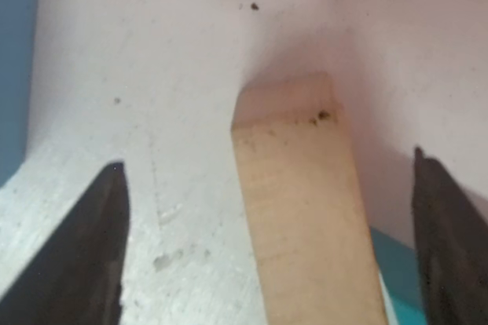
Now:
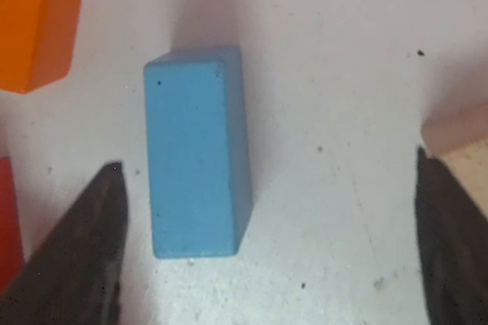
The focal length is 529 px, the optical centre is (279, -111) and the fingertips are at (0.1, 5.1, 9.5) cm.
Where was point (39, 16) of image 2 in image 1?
out of view
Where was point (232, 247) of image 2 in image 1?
out of view
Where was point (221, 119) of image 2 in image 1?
out of view
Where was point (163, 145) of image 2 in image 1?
out of view
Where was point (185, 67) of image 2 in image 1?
out of view
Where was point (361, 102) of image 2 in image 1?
[176, 54]
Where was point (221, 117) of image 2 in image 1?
out of view
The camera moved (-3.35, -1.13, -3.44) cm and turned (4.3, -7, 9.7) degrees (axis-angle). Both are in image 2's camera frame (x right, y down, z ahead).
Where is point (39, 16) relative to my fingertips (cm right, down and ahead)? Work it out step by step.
In image 1: out of view, so can't triangulate
Estimated depth ≈ 18.8 cm
Right of the camera ≈ -8.5 cm
Down from the camera ≈ 4.2 cm
Offset = (right, down, depth) - fingertips = (-8.5, 4.2, 18.8) - (0.1, 5.1, 9.5) = (-8.6, -0.9, 9.3) cm
Between the fingers? no
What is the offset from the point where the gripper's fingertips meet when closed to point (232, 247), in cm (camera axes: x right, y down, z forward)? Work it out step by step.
In image 1: out of view, so can't triangulate
Estimated depth ≈ 16.9 cm
Right of the camera ≈ -1.5 cm
Down from the camera ≈ 10.7 cm
Offset = (right, down, depth) - fingertips = (-1.5, 10.7, 16.9) - (0.1, 5.1, 9.5) = (-1.6, 5.6, 7.4) cm
Between the fingers? no
